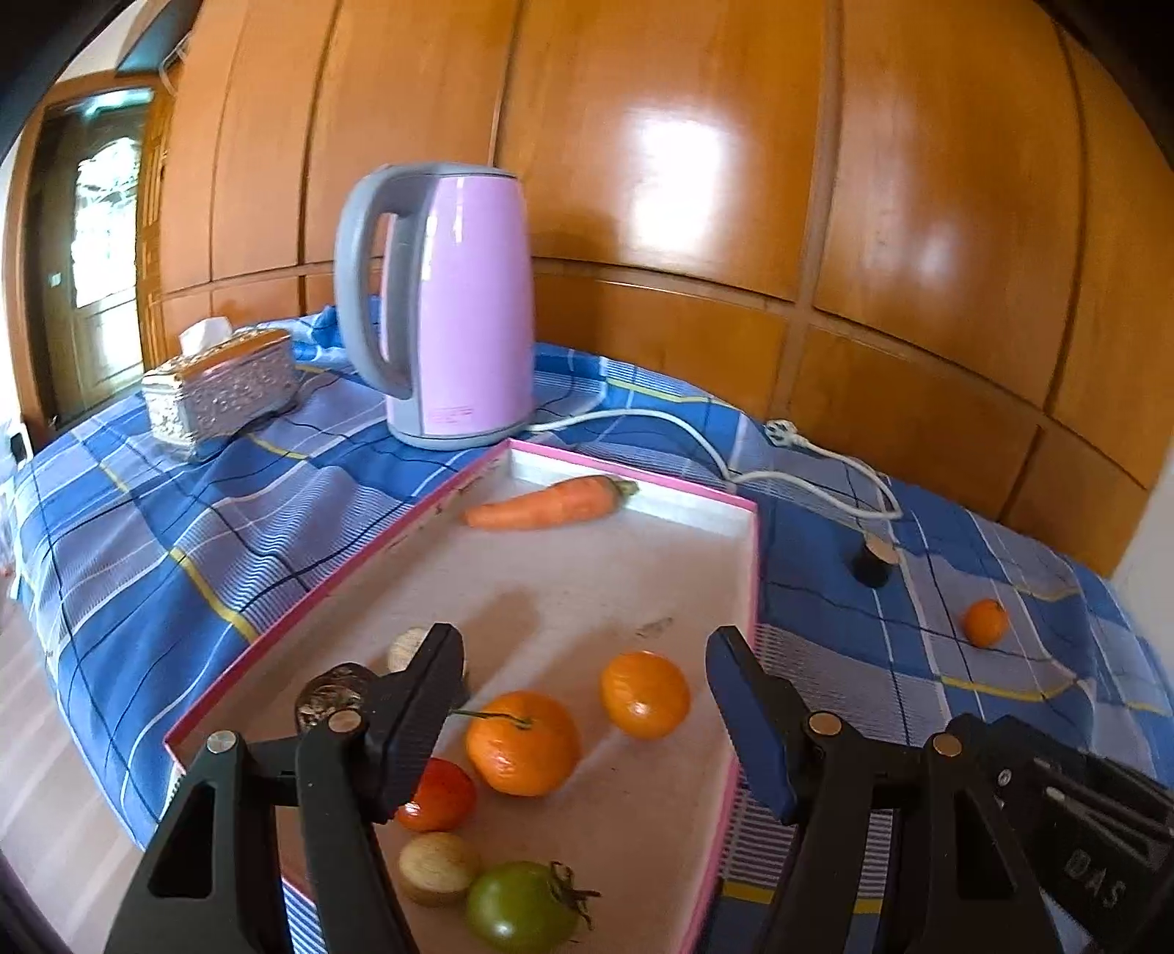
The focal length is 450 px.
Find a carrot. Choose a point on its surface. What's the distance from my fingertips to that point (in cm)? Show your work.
Where the fingertips would meet: at (582, 629), depth: about 13.1 cm
Carrot: at (547, 503), depth: about 28.2 cm
Forward = object depth - fingertip depth = 28.2 - 13.1 = 15.1 cm
Right of the fingertips: about -2.2 cm
Down from the fingertips: about -4.0 cm
Straight-line distance = sqrt(forward^2 + right^2 + down^2) = sqrt(15.1^2 + (-2.2)^2 + (-4.0)^2) = 15.8 cm
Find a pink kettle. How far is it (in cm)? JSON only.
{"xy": [456, 309], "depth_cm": 31.7}
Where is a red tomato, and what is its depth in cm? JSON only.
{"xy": [439, 797], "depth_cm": 12.0}
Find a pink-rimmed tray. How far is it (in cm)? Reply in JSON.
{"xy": [747, 558], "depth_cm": 26.8}
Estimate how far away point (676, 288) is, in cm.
46.5
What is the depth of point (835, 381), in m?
0.452
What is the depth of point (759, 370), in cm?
47.8
